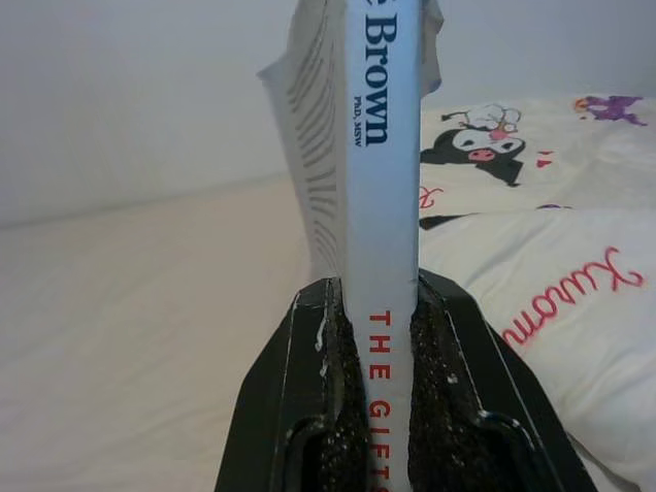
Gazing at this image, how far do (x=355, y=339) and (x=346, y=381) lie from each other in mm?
13

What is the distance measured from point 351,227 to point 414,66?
0.029 metres

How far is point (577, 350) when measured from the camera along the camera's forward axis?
0.316 m

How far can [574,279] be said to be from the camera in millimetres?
356

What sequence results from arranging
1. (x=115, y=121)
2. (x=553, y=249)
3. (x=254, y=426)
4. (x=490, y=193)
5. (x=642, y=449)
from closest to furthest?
(x=254, y=426) → (x=642, y=449) → (x=553, y=249) → (x=490, y=193) → (x=115, y=121)

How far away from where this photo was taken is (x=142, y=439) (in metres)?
0.419

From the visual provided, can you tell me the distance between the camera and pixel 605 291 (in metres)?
0.339

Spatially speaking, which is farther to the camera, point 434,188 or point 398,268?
point 434,188

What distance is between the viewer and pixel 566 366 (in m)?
0.315

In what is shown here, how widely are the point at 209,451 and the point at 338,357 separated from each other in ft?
1.273

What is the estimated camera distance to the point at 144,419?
0.439 metres

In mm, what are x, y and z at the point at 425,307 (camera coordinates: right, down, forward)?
(18, 11, 76)

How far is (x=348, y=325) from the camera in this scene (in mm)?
76

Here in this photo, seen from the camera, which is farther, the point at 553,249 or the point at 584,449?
the point at 553,249

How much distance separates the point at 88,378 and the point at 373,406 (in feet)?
1.756

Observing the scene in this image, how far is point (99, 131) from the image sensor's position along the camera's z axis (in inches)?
33.15

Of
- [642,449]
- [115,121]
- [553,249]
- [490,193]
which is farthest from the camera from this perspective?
[115,121]

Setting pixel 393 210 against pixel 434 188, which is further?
pixel 434 188

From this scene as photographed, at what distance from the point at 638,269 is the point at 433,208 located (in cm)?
27.9

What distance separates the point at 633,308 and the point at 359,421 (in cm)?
34.6

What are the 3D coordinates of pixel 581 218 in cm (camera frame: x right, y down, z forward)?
(24.4, -2.7, 40.1)

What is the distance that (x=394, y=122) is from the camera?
7.2 cm

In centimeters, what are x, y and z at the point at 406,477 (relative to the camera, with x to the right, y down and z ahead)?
(1.5, 4.4, 7.9)
